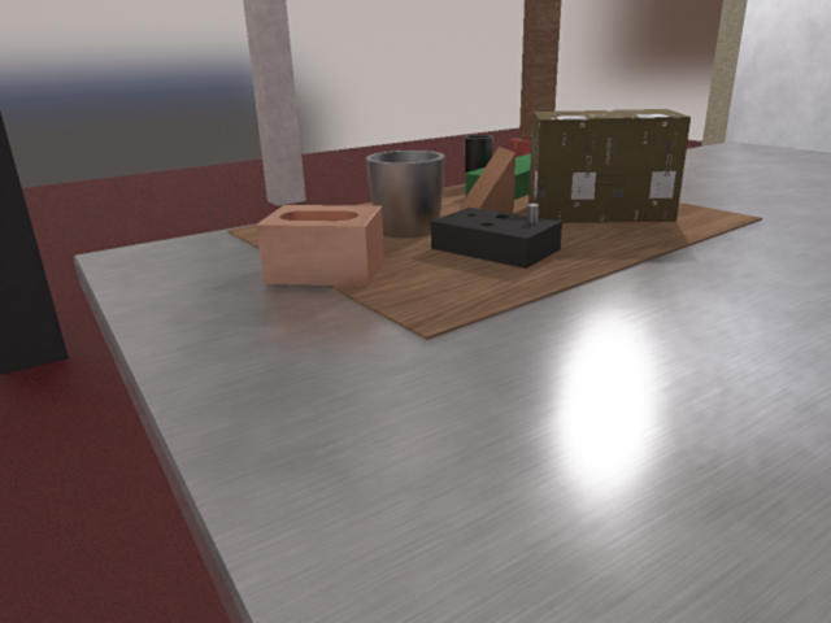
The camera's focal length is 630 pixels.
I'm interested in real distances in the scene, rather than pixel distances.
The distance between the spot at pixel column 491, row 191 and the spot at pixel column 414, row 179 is 10.9 cm.
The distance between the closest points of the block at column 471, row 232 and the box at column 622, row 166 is 6.3 cm.
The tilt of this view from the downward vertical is 67 degrees.
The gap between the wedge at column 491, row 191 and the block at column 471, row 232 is 5.2 cm.
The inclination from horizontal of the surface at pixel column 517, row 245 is 90 degrees.
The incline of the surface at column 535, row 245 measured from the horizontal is 90 degrees.
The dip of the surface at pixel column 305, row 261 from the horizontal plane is 90 degrees.
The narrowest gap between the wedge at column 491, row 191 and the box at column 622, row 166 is 1.8 cm.
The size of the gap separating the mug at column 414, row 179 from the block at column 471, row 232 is 2.3 cm.
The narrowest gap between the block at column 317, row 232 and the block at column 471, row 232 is 4.9 cm.
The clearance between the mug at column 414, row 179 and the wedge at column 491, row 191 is 3.2 cm.
